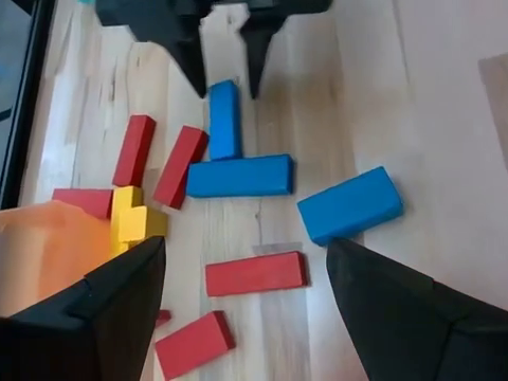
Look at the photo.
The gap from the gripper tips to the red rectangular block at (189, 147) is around 0.215 meters.
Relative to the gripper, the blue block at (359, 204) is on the right.
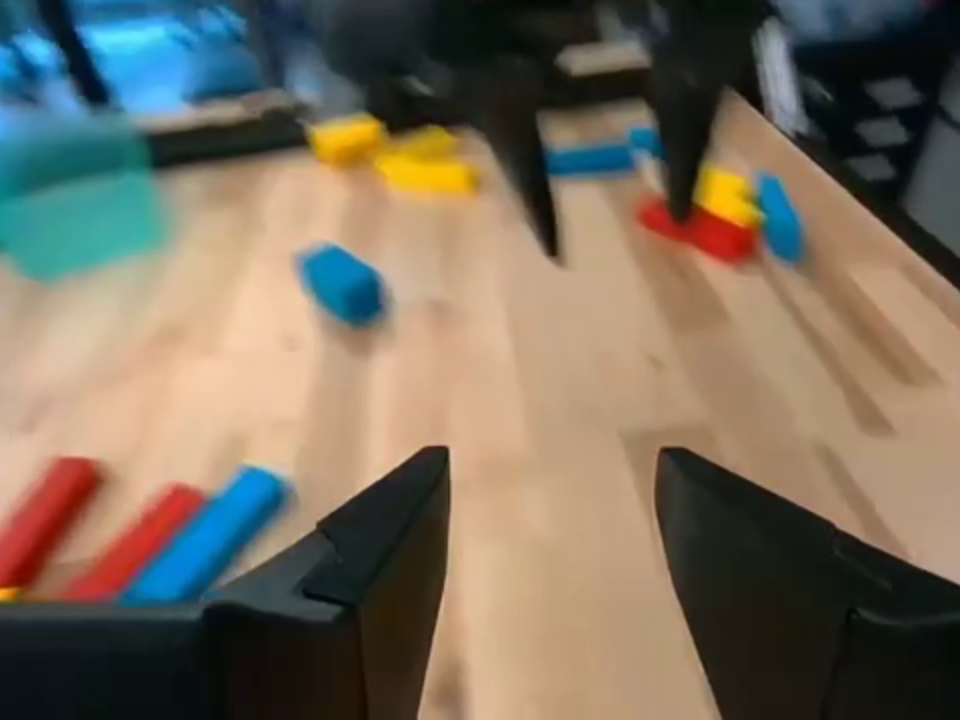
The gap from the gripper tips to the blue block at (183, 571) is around 0.240 meters.
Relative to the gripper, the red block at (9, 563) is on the left.
